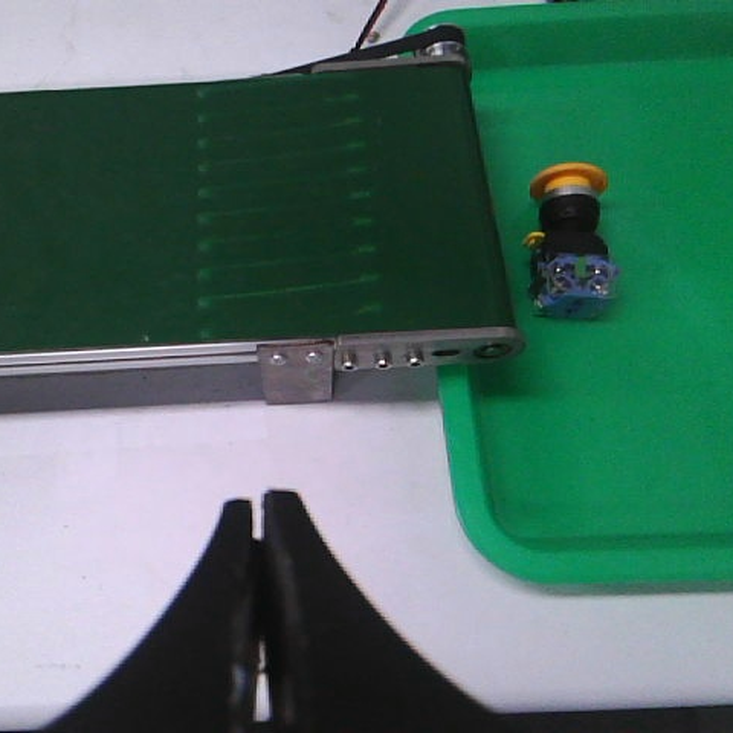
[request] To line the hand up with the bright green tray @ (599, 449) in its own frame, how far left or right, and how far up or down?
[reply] Right 6.2 in, down 4.0 in.
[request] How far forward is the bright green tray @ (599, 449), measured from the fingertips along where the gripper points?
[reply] 8.8 in.
